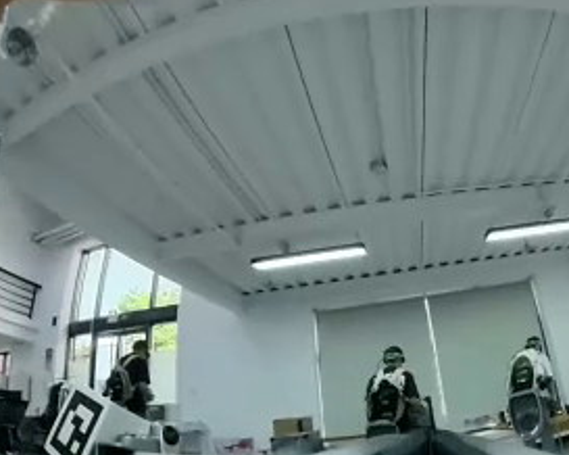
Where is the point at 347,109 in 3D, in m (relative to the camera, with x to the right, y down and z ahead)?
(0.384, -0.817, 2.139)

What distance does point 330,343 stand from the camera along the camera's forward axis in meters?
4.689

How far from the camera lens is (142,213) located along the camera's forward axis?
3.392m

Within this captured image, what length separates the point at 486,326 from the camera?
389.2cm

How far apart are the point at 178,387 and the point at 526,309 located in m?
5.902

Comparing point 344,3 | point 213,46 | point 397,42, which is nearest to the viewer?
point 344,3

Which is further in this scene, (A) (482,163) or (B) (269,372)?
(B) (269,372)

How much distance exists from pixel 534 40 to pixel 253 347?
5120mm

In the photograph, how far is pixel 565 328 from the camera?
10.471 ft

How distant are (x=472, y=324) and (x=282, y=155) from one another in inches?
146.88

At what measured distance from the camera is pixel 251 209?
3283 mm

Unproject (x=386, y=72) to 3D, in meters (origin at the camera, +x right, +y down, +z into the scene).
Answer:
(0.561, -0.990, 1.838)

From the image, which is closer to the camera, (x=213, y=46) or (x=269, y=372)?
(x=213, y=46)

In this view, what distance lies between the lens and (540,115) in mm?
1797

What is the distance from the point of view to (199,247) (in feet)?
11.745

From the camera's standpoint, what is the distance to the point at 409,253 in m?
4.018

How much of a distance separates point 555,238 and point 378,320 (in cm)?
309.5

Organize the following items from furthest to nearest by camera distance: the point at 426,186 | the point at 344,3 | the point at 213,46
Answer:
the point at 426,186, the point at 213,46, the point at 344,3

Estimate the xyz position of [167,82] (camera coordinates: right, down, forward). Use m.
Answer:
(-0.784, -0.904, 2.092)

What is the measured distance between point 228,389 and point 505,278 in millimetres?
4756

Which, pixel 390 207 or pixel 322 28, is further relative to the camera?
pixel 390 207

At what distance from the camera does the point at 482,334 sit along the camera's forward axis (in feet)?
12.690

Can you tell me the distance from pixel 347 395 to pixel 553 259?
4.032m
